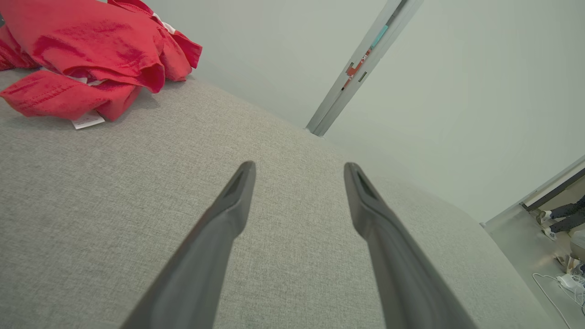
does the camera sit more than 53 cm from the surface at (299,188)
no
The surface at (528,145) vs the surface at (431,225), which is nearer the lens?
the surface at (431,225)
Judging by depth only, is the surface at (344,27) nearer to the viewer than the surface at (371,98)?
yes
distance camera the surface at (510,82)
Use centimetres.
68.6 cm
